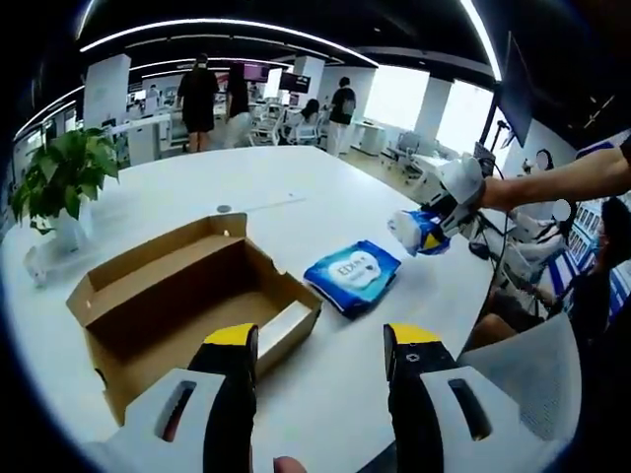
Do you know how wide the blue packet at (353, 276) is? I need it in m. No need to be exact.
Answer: 0.12 m.
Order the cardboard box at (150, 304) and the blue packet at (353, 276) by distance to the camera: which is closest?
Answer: The cardboard box.
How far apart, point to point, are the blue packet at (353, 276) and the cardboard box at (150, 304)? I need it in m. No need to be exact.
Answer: 0.32 m.
